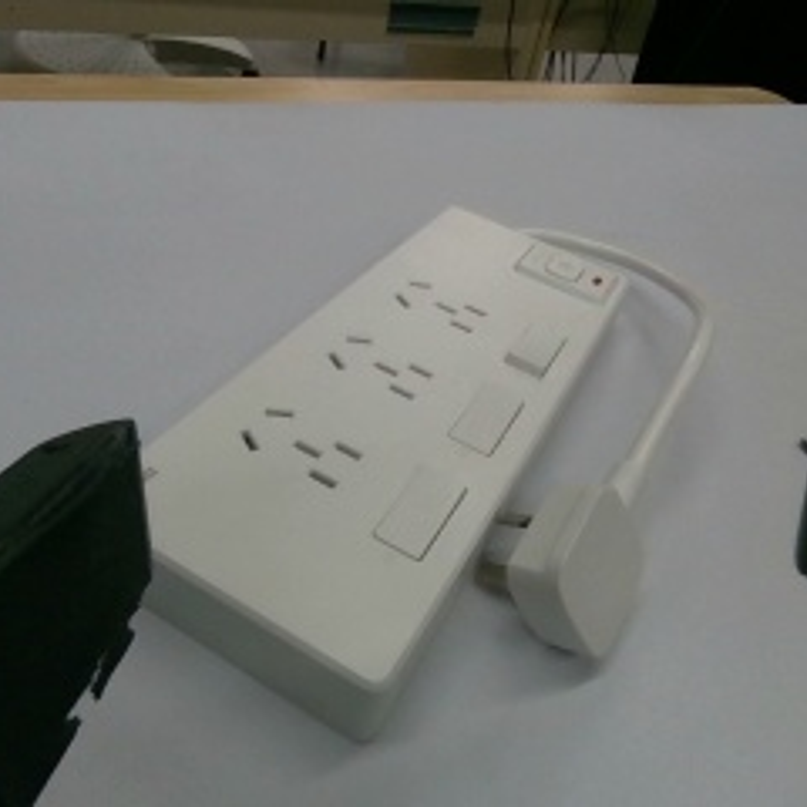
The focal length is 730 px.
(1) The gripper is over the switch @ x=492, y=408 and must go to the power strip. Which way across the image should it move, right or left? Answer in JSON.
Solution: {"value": "left"}
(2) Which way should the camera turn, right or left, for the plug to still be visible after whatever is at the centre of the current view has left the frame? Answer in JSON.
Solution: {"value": "right"}
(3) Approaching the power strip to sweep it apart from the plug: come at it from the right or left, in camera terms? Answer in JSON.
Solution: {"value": "right"}
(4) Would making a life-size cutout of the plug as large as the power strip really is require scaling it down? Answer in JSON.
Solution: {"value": "no"}
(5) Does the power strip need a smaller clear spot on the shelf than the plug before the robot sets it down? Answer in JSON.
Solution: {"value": "no"}
